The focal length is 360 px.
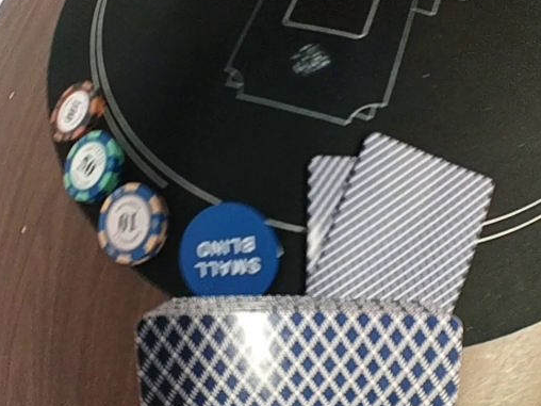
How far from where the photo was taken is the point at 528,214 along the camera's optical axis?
5.31 inches

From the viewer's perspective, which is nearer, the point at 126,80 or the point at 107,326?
the point at 107,326

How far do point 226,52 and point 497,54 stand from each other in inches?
5.81

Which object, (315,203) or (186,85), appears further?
(186,85)

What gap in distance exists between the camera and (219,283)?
0.161 m

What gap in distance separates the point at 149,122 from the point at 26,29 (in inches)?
8.34

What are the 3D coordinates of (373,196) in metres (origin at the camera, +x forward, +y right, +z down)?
(0.151, 0.044, -0.003)

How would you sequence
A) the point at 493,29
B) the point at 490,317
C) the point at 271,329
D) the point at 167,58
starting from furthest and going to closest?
the point at 167,58
the point at 493,29
the point at 490,317
the point at 271,329

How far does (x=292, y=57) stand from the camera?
0.582ft

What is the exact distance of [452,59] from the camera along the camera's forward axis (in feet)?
0.513

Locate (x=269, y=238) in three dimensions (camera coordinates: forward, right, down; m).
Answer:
(0.159, 0.000, 0.016)

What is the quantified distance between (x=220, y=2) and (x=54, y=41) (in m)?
0.149

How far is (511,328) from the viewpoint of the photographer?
0.420 ft

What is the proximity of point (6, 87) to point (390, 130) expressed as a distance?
0.309 metres

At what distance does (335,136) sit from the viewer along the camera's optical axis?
164 mm

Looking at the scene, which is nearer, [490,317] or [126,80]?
[490,317]

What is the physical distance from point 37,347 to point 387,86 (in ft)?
0.860

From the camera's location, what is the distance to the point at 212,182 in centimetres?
17.5

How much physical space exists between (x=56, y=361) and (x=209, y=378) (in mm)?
195

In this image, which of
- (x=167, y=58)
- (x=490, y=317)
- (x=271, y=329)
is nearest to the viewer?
(x=271, y=329)

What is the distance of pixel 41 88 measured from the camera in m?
0.231

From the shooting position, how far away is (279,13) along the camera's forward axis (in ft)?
0.607

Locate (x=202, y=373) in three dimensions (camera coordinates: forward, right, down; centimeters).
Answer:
(5.6, -1.2, 2.9)
